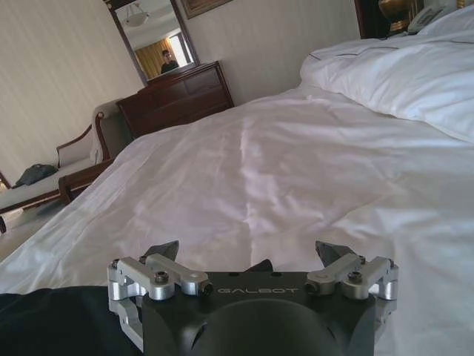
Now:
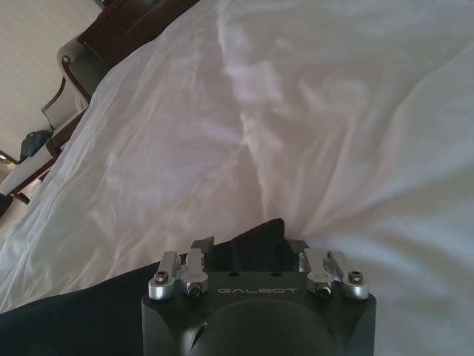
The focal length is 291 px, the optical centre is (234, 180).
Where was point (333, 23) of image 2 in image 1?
[316, 164]
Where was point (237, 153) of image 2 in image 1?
[240, 227]
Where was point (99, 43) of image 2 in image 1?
[132, 110]
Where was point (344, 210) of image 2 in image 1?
[295, 265]
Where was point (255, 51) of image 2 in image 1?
[265, 165]
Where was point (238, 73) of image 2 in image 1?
[251, 176]
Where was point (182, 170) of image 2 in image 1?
[199, 228]
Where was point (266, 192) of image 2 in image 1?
[255, 252]
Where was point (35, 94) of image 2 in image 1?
[58, 133]
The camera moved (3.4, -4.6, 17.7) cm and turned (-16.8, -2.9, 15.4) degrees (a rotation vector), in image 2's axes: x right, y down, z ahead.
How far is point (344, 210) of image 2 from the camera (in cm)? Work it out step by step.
Same point in image 1: (295, 265)
Lens distortion: small
Without the rotation = (295, 265) rotated by (16.8, 2.9, -15.4) degrees = (317, 158)
Disparity in y = 158 − 210 = -52 px
Pixels from centre = 158 − 180 = -22 px
Depth = (focal length × move down − pixels from centre × move ahead) ÷ disparity = (291 × (-4.6) − (-22) × 17.7) ÷ (-52) = (-1338.6 − (-389.4)) ÷ (-52) = -949.2 ÷ (-52) = 18.3 cm
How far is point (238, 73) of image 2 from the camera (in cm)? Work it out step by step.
Same point in image 1: (251, 176)
Lens distortion: small
Without the rotation = (251, 176) rotated by (16.8, 2.9, -15.4) degrees = (253, 82)
Disparity in x = 253 − 238 = 15 px
Pixels from centre = 253 − 234 = 19 px
Depth = (focal length × move right − pixels from centre × move ahead) ÷ disparity = (291 × 3.4 − 19 × 17.7) ÷ 15 = (989.4 − 336.3) ÷ 15 = 653.1 ÷ 15 = 43.5 cm
